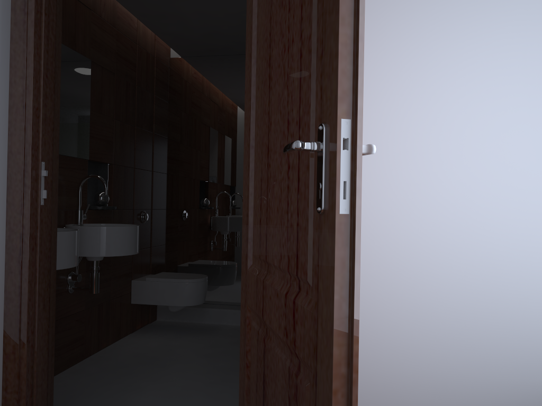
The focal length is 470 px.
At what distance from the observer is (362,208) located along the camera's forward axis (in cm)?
132

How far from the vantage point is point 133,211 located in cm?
359

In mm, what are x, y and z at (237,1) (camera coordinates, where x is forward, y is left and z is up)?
(3048, 215, 1308)

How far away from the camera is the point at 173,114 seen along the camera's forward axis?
4198 mm

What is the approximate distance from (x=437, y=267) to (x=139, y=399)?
1782 millimetres

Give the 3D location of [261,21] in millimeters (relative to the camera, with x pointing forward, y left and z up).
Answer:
(1162, 23, 450)

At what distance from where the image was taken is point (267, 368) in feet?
3.42

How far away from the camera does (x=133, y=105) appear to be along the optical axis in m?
3.57

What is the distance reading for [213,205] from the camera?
4.12m

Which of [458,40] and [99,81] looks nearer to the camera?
[458,40]

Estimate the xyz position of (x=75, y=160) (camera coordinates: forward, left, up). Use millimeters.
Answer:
(2844, 1185, 255)

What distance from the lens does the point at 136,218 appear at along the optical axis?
3638mm

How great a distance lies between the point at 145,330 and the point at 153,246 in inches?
27.1

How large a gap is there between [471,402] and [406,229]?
49 centimetres

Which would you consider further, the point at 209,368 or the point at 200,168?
the point at 200,168

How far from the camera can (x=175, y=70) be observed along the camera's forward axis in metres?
4.20

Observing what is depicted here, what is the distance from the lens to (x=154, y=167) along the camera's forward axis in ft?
12.9

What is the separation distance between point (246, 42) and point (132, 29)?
101 inches

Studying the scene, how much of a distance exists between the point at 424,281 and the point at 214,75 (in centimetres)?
328

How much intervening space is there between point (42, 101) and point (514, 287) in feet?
4.89

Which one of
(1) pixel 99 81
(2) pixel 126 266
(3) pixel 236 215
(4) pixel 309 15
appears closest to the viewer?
(4) pixel 309 15

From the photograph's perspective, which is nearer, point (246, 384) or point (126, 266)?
point (246, 384)

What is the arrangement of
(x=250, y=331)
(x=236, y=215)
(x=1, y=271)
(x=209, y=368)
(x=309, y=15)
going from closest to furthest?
(x=309, y=15)
(x=250, y=331)
(x=1, y=271)
(x=209, y=368)
(x=236, y=215)
